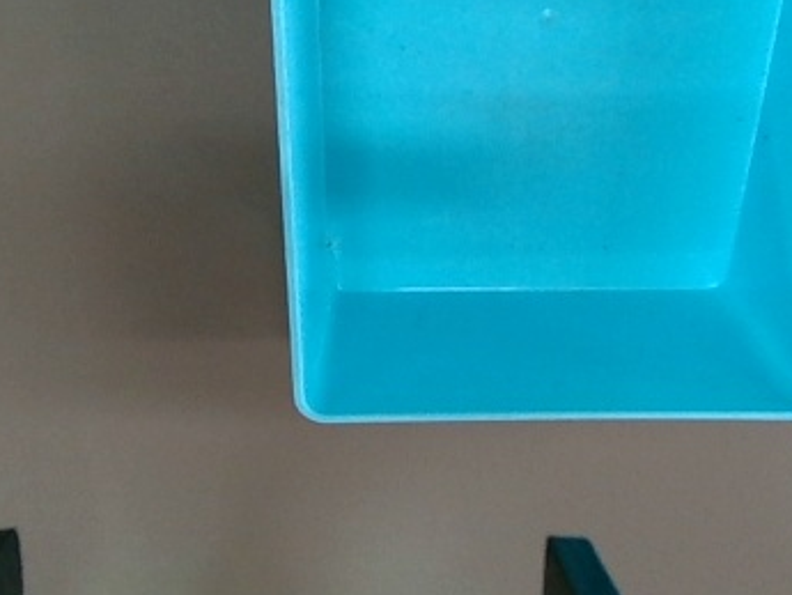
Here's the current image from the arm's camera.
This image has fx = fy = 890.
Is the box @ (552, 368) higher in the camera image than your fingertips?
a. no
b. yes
b
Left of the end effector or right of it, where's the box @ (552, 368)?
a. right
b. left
a
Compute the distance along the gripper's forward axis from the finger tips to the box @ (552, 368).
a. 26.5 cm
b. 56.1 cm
a
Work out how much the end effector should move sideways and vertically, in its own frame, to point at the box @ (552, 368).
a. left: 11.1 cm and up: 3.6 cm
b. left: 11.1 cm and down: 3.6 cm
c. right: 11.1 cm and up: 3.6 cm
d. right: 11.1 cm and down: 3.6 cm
d
